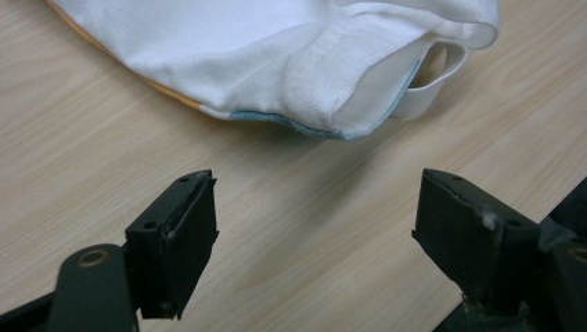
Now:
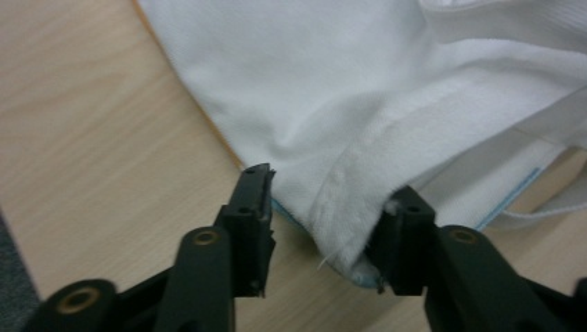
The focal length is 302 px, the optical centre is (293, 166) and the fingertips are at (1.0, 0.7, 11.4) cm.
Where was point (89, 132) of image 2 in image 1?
[38, 117]
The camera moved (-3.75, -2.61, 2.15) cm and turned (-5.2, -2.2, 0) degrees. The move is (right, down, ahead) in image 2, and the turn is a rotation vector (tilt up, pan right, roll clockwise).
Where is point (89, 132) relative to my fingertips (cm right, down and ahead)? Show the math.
Same point in image 1: (38, 117)
Lens distortion: small
With the camera's turn undone = (38, 117) rotated by (5.2, 2.2, 0) degrees = (53, 90)
Shift in y = 90 - 132 = -42 px
Pixels from centre = 90 - 166 = -76 px
Depth = (focal length * move down - pixels from centre * move ahead) / shift = (302 * (-2.61) - (-76) * 2.15) / (-42) = (-788.22 - (-163.4)) / (-42) = -624.82 / (-42) = 14.9 cm
Right of the camera = (x - centre x) * depth / focal length = (89 - 293) * 14.9 / 302 = -10.1 cm
Down from the camera = (y - centre y) * depth / focal length = (132 - 166) * 14.9 / 302 = -1.7 cm
From the fingertips = (right, down, depth) - fingertips = (-10.1, -1.7, 14.9) - (1.0, 0.7, 11.4) = (-11.1, -2.4, 3.5) cm
Would closing now pinch that exact spot? no
